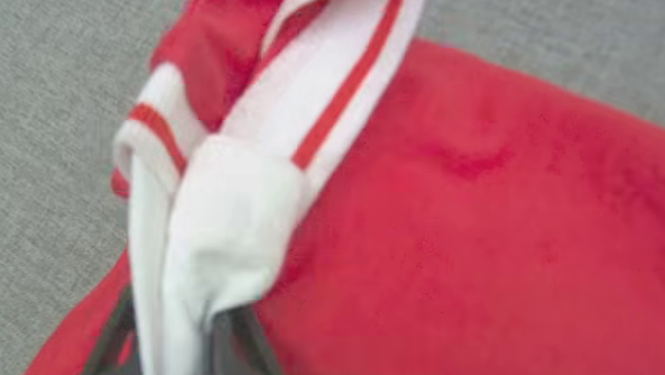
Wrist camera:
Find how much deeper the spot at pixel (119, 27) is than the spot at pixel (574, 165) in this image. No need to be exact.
Roughly 4 cm
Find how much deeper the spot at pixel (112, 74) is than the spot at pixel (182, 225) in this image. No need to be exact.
Roughly 7 cm
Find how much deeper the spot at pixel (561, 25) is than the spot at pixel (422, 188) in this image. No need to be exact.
Roughly 3 cm
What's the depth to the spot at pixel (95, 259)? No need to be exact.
Roughly 14 cm
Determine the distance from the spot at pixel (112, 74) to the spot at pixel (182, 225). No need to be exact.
Roughly 9 cm
